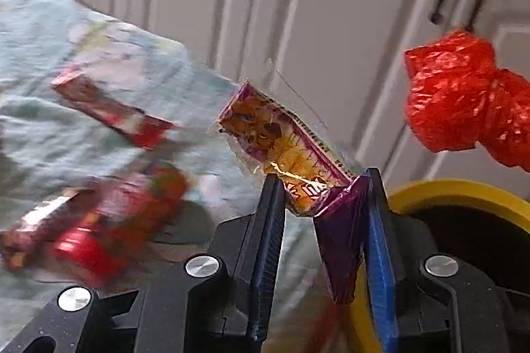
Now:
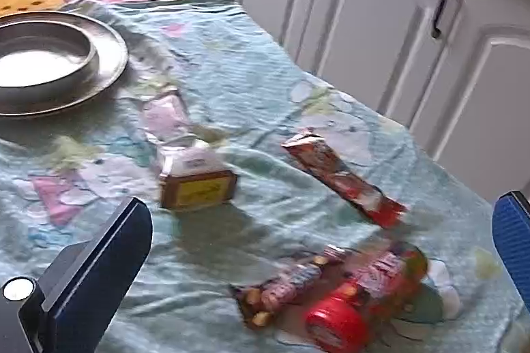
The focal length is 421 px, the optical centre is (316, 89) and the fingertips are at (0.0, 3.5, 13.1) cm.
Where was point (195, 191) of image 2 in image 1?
out of view
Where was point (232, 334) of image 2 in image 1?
out of view
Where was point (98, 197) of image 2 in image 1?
out of view
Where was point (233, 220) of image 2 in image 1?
[0, 169]
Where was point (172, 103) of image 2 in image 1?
out of view
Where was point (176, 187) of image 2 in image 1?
out of view
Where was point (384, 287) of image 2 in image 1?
[126, 210]
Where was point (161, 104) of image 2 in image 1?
out of view
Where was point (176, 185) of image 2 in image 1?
out of view
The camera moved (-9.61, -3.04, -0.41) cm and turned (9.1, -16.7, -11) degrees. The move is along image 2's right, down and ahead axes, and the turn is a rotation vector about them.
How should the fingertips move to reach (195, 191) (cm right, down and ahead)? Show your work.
Same point in image 1: out of view, so can't triangulate
Estimated depth ≈ 25.9 cm
Right of the camera ≈ -7.9 cm
Down from the camera ≈ 6.7 cm
Offset = (right, down, depth) − fingertips = (-7.9, 6.7, 25.9) − (0.0, 3.5, 13.1) = (-7.9, 3.2, 12.8) cm
Would the fingertips close on that exact spot? no
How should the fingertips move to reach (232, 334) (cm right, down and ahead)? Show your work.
Same point in image 1: out of view, so can't triangulate
Estimated depth ≈ 19.7 cm
Right of the camera ≈ -4.6 cm
Down from the camera ≈ 13.4 cm
Offset = (right, down, depth) − fingertips = (-4.6, 13.4, 19.7) − (0.0, 3.5, 13.1) = (-4.6, 9.9, 6.6) cm
Would the fingertips close on that exact spot? no
